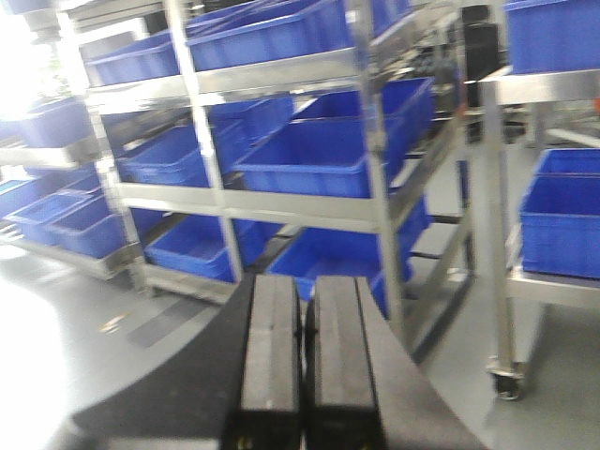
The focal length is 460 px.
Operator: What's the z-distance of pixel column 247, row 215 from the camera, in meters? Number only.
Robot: 1.611
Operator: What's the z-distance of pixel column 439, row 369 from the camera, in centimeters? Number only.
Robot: 145.6
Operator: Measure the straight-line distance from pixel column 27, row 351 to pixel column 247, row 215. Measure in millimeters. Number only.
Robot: 1161
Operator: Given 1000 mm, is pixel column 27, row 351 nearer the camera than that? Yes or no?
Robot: No.
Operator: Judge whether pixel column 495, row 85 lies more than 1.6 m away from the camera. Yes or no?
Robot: No.
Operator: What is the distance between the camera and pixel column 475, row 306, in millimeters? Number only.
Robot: 1743
